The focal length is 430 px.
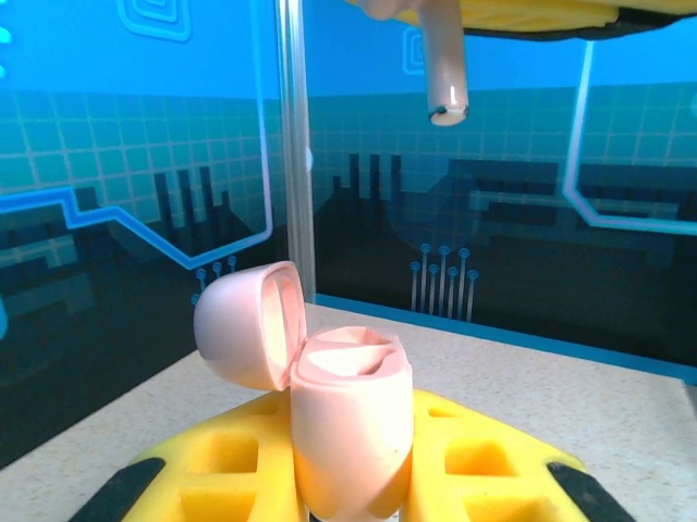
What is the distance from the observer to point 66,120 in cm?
48.9

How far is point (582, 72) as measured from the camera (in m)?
0.606

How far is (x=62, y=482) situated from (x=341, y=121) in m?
0.683

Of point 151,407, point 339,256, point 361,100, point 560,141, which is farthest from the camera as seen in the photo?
point 339,256

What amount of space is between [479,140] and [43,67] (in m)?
0.603

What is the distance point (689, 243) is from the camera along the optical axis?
0.605 meters

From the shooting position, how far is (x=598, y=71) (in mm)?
596

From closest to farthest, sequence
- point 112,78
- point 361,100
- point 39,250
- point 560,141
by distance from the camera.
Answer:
point 39,250 < point 112,78 < point 560,141 < point 361,100

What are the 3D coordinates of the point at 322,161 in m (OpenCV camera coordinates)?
(-0.051, -0.198, 0.850)

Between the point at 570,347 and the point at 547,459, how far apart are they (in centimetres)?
74.4

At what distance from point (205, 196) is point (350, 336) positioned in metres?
0.658

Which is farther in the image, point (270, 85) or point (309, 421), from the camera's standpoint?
point (270, 85)

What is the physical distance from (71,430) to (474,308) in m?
0.651

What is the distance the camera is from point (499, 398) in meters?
0.571

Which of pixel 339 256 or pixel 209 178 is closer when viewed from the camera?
pixel 209 178

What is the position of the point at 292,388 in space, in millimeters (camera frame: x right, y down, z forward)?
(-9, 20, 65)

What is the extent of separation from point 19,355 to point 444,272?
647 mm

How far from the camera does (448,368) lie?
25.40 inches

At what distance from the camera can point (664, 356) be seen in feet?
2.162

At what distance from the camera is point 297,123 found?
827 millimetres

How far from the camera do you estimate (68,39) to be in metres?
0.480

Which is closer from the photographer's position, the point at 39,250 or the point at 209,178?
the point at 39,250

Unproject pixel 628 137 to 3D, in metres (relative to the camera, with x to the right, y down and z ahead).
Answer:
(0.403, -0.177, 0.603)
